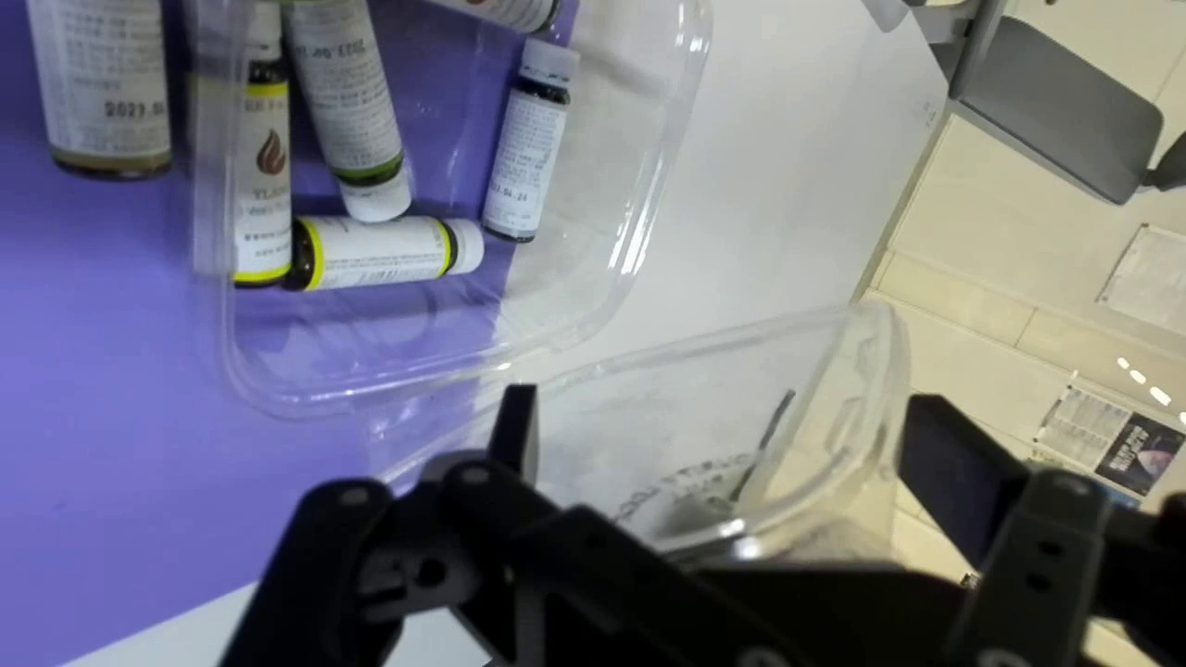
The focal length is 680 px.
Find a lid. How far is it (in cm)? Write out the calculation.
Location: (549, 66)
Edges: (523, 55), (577, 73)
Size in pixels = sqrt((577 - 523)^2 + (73 - 55)^2) = 57 px
Physical size: about 2.1 cm
Distance from the camera = focal length * physical size / size in pixels = 680 * 2.1 / 57 = 25.1 cm
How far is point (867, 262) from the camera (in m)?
0.948
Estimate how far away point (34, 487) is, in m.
0.200
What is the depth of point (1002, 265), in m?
4.258
